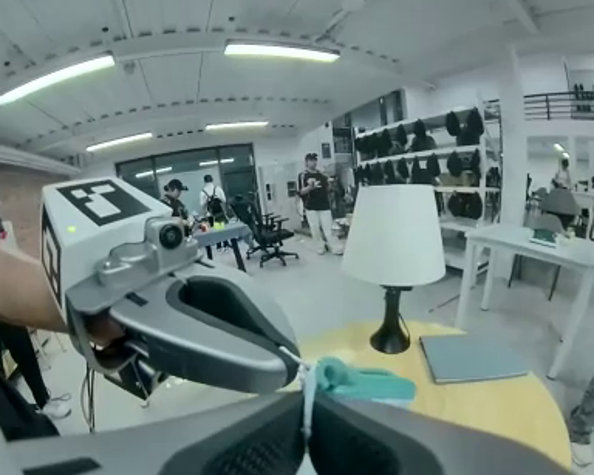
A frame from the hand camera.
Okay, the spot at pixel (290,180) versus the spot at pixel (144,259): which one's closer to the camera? spot at pixel (144,259)
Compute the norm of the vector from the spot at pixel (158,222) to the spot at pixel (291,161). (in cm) 586.6
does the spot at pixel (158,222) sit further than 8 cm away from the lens Yes
